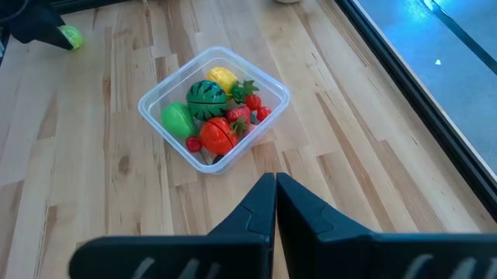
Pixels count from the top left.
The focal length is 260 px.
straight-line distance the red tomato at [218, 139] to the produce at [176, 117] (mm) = 77
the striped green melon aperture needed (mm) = 59
